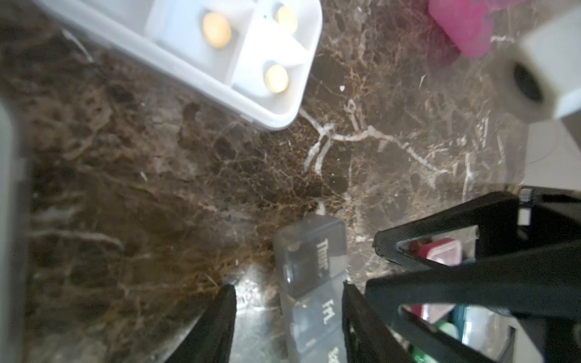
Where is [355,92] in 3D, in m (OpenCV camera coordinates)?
(0.046, -0.057, 0.139)

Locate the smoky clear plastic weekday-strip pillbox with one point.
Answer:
(310,260)

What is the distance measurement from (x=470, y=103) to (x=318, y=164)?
0.793ft

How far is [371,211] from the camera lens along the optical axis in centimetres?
15.7

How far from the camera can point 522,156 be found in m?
0.383

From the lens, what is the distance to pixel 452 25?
0.186m

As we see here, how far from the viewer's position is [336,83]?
129 millimetres

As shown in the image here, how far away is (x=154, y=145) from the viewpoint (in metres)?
0.081

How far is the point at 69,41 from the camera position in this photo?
6.7 cm

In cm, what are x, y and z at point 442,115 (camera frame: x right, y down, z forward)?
(15.7, -6.3, 20.6)

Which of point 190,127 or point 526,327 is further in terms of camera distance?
point 526,327

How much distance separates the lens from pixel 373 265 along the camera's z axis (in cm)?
16.3

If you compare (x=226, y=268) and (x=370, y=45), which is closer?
(x=226, y=268)

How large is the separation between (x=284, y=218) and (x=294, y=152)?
36 mm

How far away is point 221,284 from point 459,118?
28.3 centimetres

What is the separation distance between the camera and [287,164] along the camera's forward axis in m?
0.115

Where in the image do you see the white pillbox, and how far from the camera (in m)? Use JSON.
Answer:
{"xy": [189, 73], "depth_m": 0.073}

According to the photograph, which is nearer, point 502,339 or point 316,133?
point 316,133

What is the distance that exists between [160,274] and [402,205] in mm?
182
